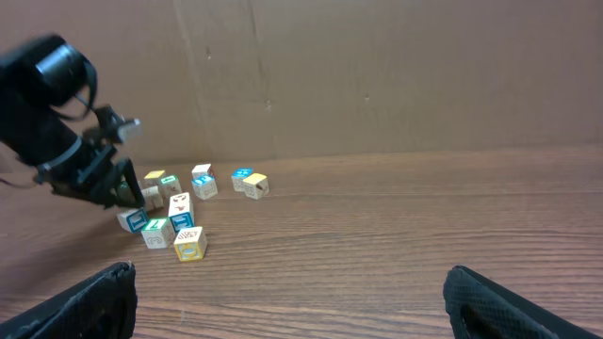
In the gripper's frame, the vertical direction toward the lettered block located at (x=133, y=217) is down.
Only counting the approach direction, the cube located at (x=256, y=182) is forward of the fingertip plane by 37.4 centimetres.
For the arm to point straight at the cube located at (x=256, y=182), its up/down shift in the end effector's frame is 15.8 centimetres down.
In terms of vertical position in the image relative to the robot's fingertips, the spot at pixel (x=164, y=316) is further down.
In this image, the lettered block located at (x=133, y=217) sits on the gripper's left.
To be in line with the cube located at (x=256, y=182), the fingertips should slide 7.1 centimetres left.
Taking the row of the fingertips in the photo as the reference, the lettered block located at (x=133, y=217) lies above it.
